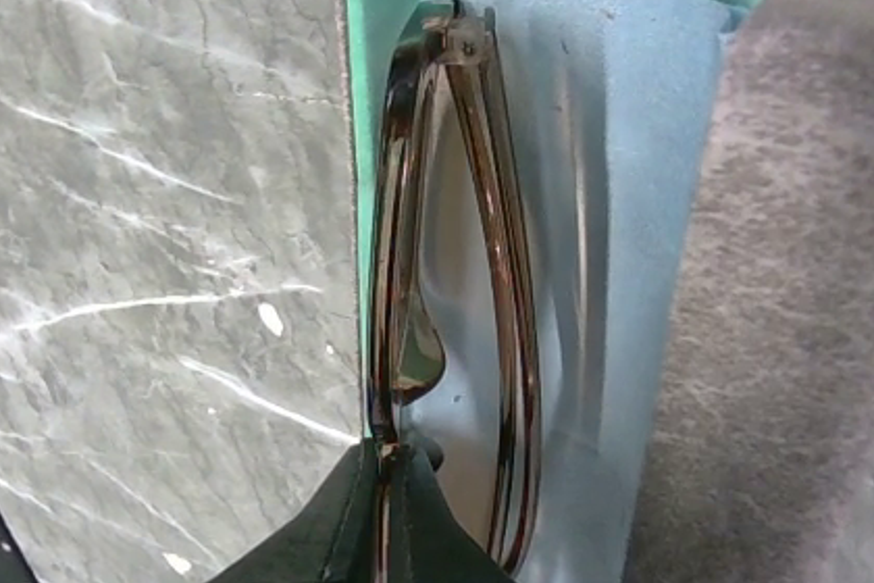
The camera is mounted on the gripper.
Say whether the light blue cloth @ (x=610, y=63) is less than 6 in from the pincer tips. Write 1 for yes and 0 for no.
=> 1
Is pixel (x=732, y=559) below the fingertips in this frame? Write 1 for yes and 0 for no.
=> 1
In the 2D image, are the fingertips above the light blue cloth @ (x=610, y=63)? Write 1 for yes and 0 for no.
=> 0
